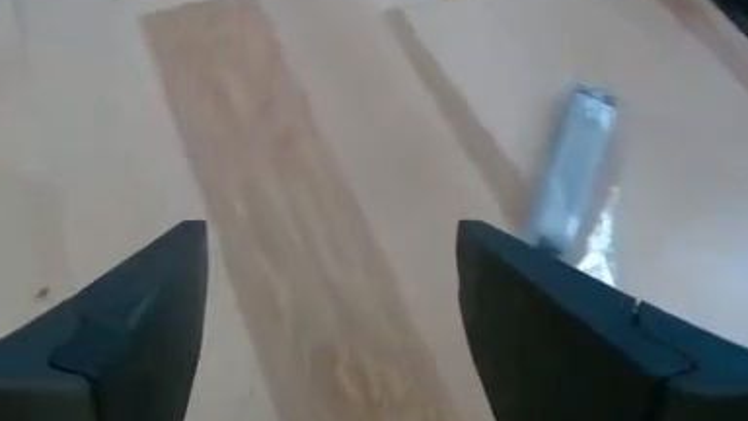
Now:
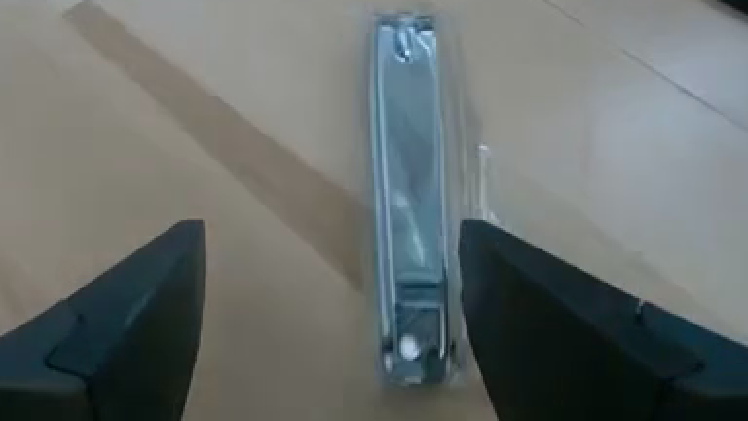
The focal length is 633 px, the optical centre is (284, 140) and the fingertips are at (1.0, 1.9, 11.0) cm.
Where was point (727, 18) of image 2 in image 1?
out of view
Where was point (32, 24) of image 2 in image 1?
[363, 13]
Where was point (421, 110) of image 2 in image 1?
[586, 145]
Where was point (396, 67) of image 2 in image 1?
[579, 118]
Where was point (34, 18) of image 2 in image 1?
[365, 10]
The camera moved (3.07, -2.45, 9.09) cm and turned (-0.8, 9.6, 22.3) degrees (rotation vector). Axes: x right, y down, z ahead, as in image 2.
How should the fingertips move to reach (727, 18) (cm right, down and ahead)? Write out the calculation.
Match in image 1: out of view, so can't triangulate
Estimated depth ≈ 16.0 cm
Right of the camera ≈ 11.4 cm
Down from the camera ≈ -3.1 cm
Offset = (right, down, depth) - fingertips = (11.4, -3.1, 16.0) - (1.0, 1.9, 11.0) = (10.4, -5.0, 5.0) cm
Between the fingers? no
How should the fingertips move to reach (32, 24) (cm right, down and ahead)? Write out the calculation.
Match in image 1: (363, 13)
Lens distortion: small
Without the rotation = (363, 13) rotated by (0.8, -9.6, -22.3) degrees = (203, 4)
Parallax in x = 203 - 32 = 171 px
Pixels from centre = 203 - 284 = -81 px
Depth = (focal length * move right - pixels from centre * move ahead) / parallax = (633 * 3.07 - (-81) * 9.09) / 171 = (1943.31 - (-736.29)) / 171 = 2679.6 / 171 = 15.7 cm
Right of the camera = (x - centre x) * depth / focal length = (32 - 284) * 15.7 / 633 = -6.3 cm
Down from the camera = (y - centre y) * depth / focal length = (24 - 140) * 15.7 / 633 = -2.9 cm
Offset = (right, down, depth) - fingertips = (-6.3, -2.9, 15.7) - (1.0, 1.9, 11.0) = (-7.3, -4.8, 4.7) cm
Between the fingers? no
